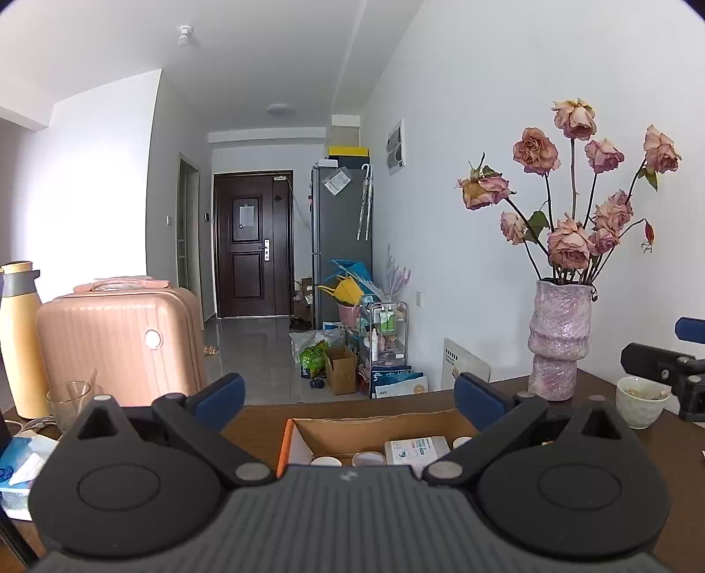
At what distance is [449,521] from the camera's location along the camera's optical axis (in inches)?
1.75

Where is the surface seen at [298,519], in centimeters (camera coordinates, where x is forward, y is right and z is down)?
(4.6, -0.9, 3.8)

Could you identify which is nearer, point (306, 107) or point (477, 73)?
point (477, 73)

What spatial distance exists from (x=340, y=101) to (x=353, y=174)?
3.095 ft

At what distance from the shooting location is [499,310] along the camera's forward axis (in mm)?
1121

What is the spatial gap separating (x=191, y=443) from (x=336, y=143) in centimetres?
380.3

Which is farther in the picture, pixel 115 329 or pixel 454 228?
pixel 454 228

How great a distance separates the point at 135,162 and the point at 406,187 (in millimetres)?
2168

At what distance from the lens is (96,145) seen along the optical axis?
6.592ft

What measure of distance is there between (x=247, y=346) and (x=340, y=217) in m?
1.653

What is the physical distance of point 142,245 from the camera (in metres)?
2.246

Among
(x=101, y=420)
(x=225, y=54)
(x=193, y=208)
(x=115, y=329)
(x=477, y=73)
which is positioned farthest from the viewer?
(x=193, y=208)

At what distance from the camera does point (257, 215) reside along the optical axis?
447.8 centimetres

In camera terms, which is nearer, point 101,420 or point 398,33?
point 101,420

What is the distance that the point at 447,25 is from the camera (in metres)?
1.180

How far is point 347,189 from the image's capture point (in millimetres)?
2942

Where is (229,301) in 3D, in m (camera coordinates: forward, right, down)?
(4.554, -1.756, 0.086)

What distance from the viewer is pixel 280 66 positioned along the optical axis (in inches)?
93.04

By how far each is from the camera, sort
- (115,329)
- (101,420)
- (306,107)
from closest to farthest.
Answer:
1. (101,420)
2. (115,329)
3. (306,107)

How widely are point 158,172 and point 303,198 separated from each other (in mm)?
2348

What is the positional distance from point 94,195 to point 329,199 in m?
2.164

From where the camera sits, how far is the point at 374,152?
282.6cm

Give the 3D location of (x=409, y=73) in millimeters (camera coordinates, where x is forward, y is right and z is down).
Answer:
(1783, 382, -1450)
